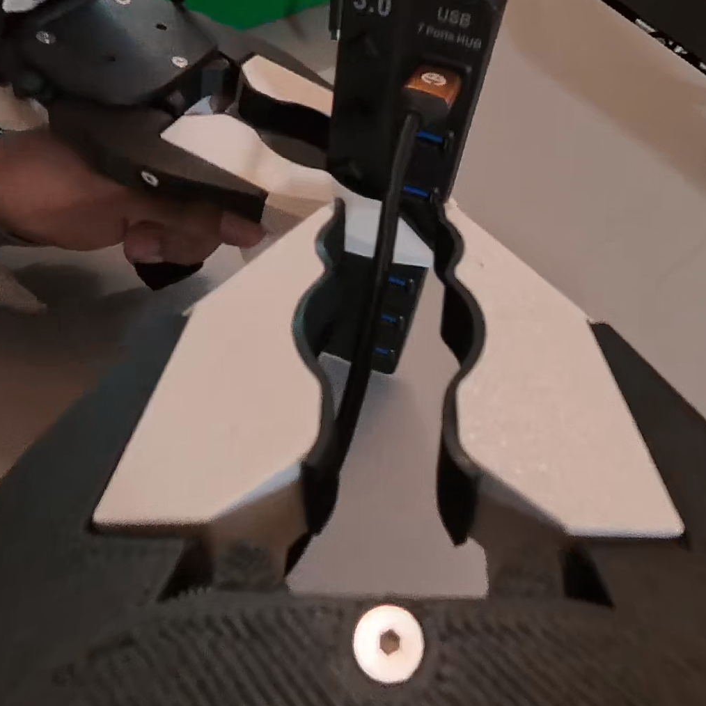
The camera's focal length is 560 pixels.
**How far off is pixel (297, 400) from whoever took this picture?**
Roughly 0.082 m.

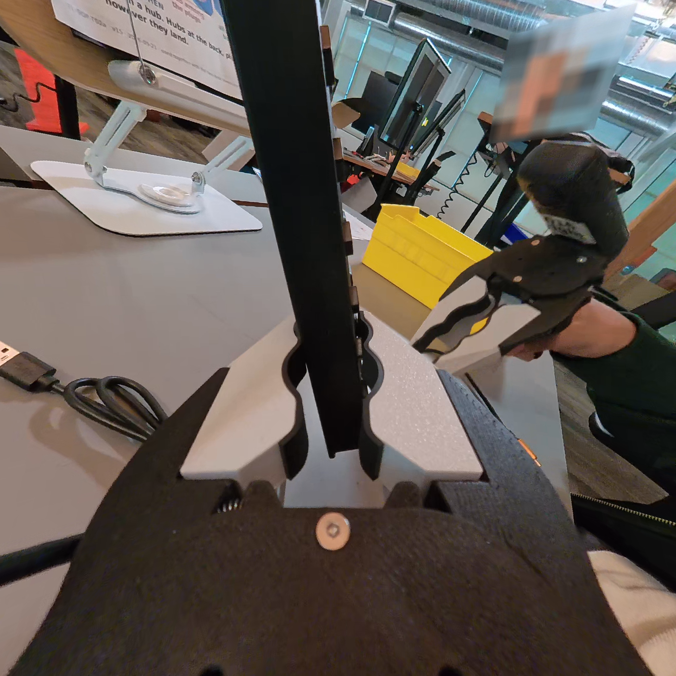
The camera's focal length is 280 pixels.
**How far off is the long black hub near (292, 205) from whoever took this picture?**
Roughly 0.080 m.

